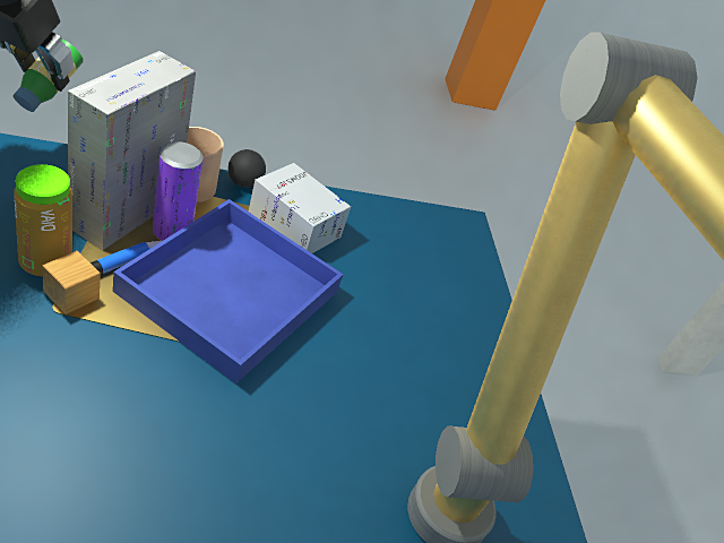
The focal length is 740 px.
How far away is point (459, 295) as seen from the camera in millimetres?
1065

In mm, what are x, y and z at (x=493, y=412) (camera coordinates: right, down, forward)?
(120, 129, 682)

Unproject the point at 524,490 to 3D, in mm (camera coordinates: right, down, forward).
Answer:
(154, 208, 710)

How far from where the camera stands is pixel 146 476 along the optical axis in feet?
2.42

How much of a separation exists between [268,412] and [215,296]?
7.04 inches

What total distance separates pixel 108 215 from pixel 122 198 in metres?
0.03

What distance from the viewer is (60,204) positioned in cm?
81.9

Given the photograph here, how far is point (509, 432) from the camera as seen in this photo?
0.69 metres

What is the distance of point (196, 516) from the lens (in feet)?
2.37

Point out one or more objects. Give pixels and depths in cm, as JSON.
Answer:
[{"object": "can", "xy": [177, 188], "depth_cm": 91.3}, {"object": "marker", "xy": [122, 257], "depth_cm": 91.7}, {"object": "tray", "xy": [227, 287], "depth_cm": 94.7}, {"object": "jar", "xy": [42, 216], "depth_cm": 81.4}]

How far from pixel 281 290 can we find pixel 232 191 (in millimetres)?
210

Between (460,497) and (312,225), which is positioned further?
(312,225)

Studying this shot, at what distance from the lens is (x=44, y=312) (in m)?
0.85

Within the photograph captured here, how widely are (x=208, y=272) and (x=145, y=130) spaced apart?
0.20 m

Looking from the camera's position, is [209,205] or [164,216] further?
[209,205]

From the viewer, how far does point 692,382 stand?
91.89 inches

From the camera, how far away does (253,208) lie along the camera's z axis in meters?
1.06

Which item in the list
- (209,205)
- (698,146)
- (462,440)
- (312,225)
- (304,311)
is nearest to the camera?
(698,146)
